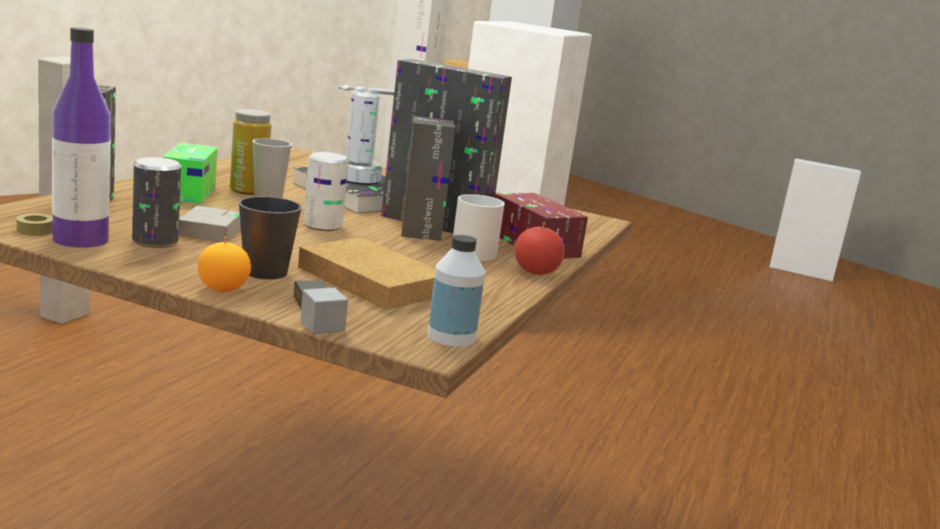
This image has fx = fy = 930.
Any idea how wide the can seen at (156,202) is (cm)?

~6 cm

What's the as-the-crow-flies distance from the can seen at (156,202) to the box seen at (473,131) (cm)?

~54 cm

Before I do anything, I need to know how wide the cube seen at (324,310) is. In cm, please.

~6 cm

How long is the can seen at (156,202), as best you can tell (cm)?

~13 cm

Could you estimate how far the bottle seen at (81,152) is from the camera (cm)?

~129 cm

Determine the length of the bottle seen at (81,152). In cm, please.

~30 cm

